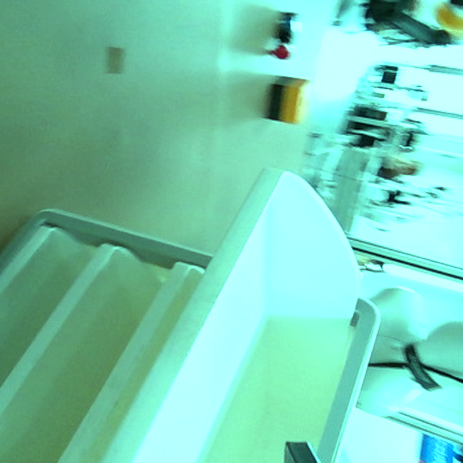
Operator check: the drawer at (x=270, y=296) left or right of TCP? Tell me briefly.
I'm going with right.
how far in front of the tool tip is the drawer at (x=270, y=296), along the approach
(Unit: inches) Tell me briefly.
Roughly 6.7 inches ahead of the tips.
